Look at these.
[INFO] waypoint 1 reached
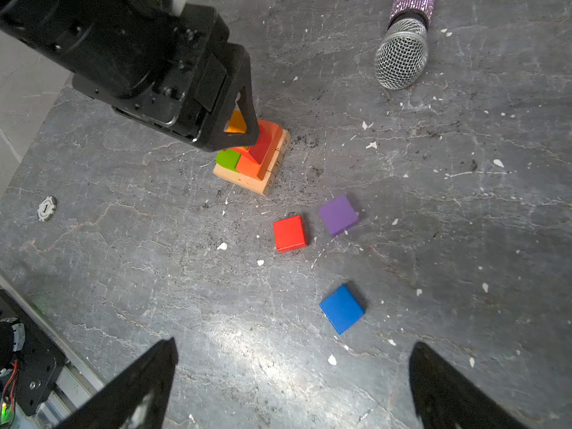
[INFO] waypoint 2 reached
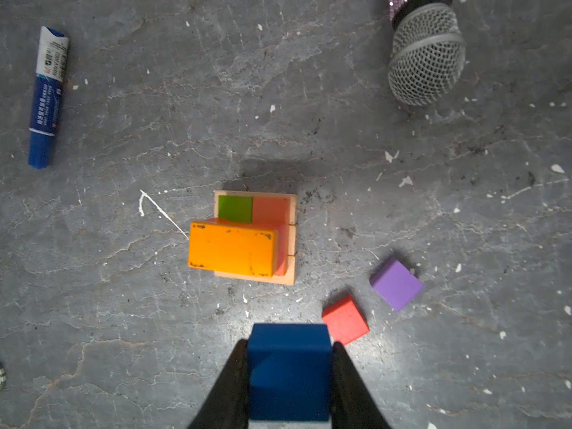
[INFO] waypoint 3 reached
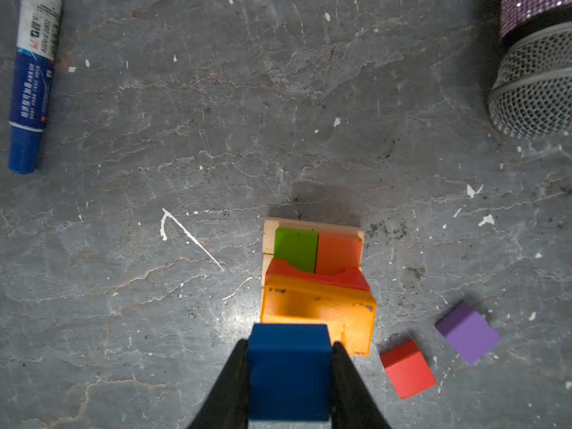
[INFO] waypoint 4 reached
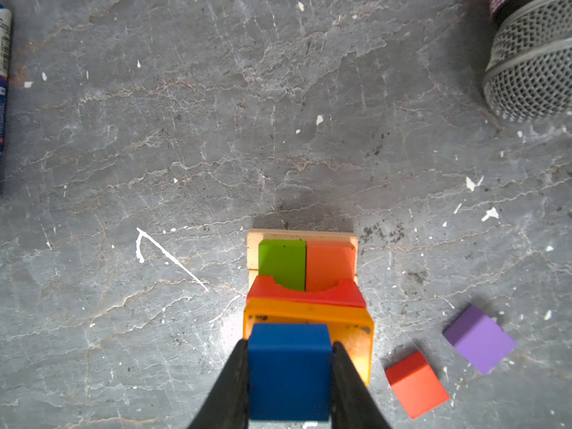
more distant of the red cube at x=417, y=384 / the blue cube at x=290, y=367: the red cube
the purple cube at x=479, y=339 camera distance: 15.7 cm
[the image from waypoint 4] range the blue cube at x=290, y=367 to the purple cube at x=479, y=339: 15.0 cm
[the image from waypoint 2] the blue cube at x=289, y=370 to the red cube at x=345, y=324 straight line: 13.4 cm
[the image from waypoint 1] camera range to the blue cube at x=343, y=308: 21.2 cm
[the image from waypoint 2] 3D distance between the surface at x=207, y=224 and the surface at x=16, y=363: 34.0 cm
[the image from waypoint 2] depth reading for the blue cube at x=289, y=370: 8.3 cm
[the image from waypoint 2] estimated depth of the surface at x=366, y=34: 20.3 cm
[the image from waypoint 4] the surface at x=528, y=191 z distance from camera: 15.8 cm
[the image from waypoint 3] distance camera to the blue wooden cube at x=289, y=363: 8.3 cm
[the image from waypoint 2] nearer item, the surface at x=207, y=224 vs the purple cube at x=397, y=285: the surface at x=207, y=224
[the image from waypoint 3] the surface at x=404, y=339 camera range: 19.4 cm
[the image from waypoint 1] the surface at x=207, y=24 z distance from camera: 13.2 cm
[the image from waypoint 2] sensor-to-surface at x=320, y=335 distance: 9.0 cm
